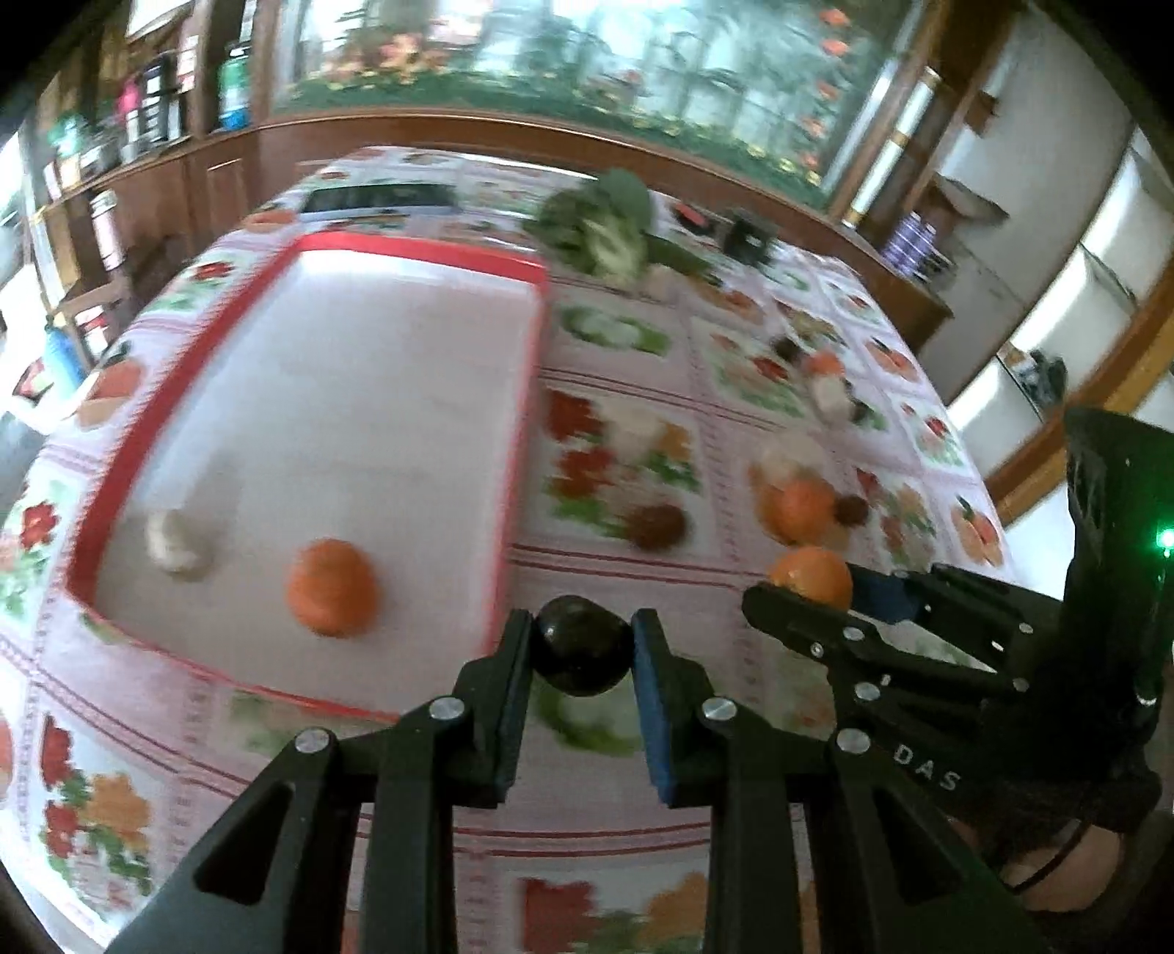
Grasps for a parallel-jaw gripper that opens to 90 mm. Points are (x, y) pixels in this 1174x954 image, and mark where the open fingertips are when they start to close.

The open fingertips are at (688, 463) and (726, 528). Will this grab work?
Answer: No

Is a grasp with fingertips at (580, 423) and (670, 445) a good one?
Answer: Yes

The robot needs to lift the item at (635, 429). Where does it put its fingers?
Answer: [[609, 415], [646, 476]]

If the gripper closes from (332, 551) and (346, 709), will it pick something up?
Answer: No

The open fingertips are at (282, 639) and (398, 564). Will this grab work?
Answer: Yes

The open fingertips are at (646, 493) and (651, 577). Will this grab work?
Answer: Yes

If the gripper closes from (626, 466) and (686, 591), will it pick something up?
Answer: No

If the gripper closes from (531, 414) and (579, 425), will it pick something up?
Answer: No

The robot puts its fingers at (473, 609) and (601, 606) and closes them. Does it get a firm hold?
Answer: No

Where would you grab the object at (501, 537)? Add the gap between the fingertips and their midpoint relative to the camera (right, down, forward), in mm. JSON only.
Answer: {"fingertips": [[484, 452], [538, 462]], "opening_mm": 26, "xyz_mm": [-33, -23, 211]}

